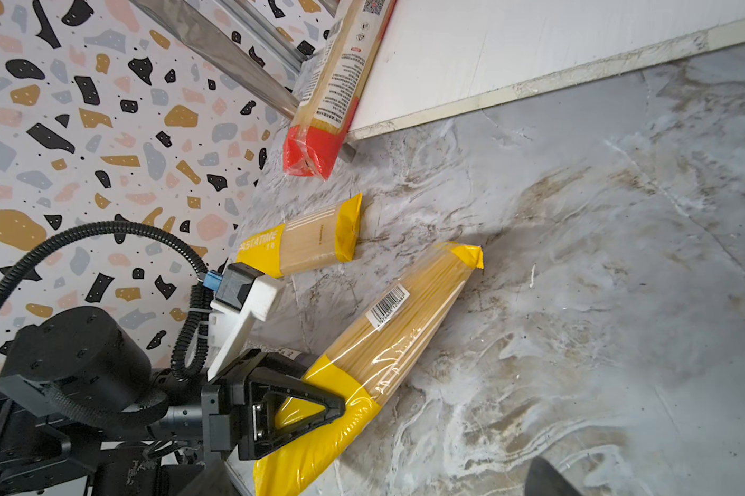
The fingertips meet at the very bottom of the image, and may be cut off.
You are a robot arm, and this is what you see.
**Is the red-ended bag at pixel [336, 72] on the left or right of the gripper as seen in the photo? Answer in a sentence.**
In the photo, the red-ended bag at pixel [336, 72] is found to the left of the gripper.

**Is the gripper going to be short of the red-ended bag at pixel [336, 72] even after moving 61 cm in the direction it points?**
no

